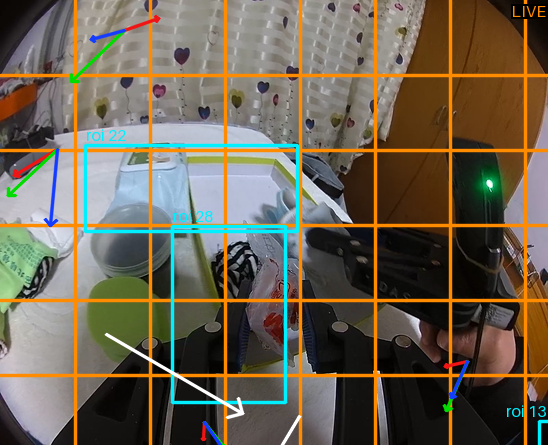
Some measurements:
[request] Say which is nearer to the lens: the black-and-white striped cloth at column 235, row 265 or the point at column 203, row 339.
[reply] Closer: the point at column 203, row 339
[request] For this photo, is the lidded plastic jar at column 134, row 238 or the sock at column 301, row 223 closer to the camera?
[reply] Pretty sure it's the lidded plastic jar.
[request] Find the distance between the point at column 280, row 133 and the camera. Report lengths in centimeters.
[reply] Roughly 85.5 centimeters.
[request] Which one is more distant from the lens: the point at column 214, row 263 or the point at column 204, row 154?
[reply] The point at column 204, row 154, by depth.
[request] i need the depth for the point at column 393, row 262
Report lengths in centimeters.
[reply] It's about 11.6 centimeters away.
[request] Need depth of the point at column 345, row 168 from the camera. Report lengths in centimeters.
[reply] It's 98.5 centimeters away.
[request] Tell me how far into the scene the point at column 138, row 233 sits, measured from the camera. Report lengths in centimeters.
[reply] Somewhere near 13.6 centimeters.
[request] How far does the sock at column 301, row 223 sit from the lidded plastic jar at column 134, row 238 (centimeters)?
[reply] Approximately 13.6 centimeters.
